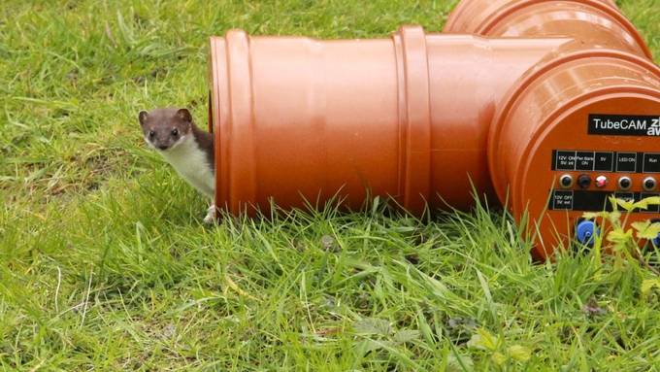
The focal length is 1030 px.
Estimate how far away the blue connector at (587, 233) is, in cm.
359.2
